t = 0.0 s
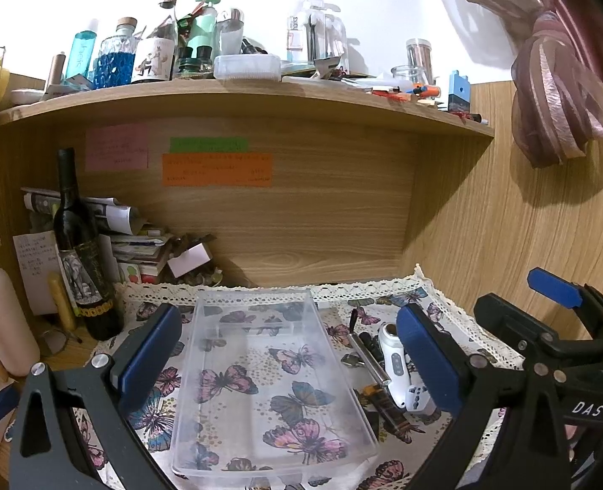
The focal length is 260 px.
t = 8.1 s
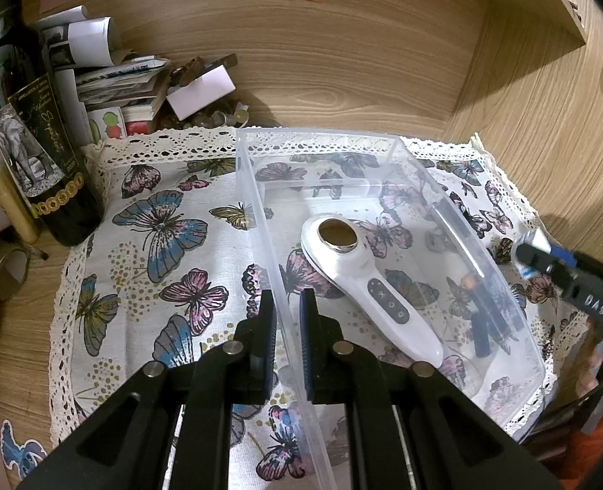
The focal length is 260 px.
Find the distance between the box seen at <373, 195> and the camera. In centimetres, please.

28

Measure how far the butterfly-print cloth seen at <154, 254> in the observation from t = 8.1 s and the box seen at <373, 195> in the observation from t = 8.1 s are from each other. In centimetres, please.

23

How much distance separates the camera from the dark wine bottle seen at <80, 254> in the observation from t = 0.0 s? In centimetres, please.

25

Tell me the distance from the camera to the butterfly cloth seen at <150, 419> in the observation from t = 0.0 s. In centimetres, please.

20

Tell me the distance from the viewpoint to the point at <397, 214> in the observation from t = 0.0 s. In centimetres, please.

56

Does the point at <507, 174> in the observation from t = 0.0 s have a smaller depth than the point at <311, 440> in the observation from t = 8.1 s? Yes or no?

no

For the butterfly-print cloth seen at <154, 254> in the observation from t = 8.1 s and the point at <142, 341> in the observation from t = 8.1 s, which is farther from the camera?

butterfly-print cloth seen at <154, 254> in the observation from t = 8.1 s

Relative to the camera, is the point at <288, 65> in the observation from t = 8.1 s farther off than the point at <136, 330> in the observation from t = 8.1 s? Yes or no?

yes

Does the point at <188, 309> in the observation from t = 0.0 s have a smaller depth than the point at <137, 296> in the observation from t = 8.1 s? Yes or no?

no

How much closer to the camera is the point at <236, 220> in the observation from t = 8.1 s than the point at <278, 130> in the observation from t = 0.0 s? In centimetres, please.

21

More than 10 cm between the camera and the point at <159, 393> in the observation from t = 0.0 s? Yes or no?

yes

